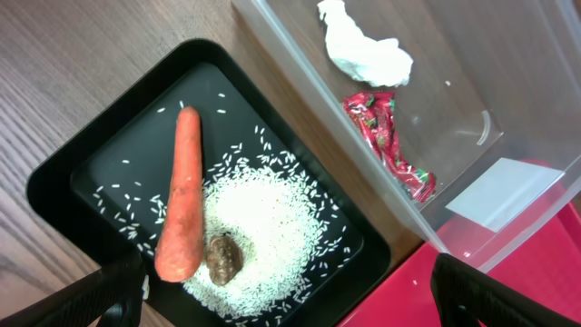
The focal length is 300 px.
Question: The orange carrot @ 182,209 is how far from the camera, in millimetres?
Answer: 243 millimetres

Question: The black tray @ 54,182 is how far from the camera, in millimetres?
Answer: 241 millimetres

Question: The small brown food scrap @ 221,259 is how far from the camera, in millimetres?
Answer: 260 millimetres

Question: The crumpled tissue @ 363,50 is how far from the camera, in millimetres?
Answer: 256 millimetres

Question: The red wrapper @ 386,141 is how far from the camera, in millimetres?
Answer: 296 millimetres

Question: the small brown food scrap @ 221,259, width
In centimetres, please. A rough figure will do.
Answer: 3 centimetres

